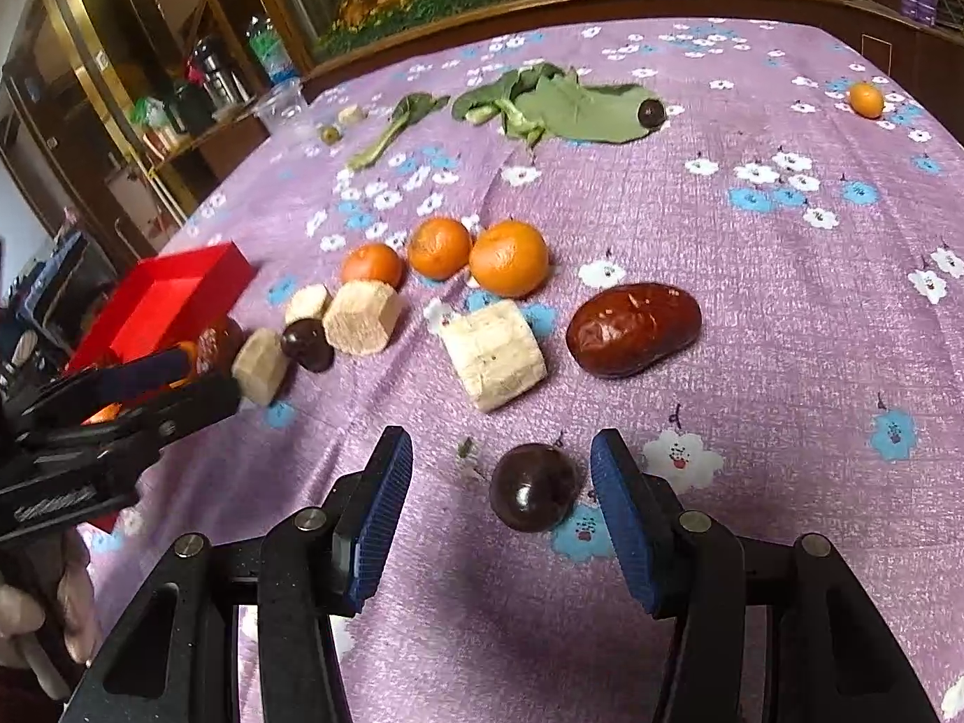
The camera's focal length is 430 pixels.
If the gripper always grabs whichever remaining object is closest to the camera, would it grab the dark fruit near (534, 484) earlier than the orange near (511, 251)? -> yes
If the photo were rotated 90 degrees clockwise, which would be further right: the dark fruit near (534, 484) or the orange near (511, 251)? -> the orange
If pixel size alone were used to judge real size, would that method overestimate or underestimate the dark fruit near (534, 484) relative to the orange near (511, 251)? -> overestimate
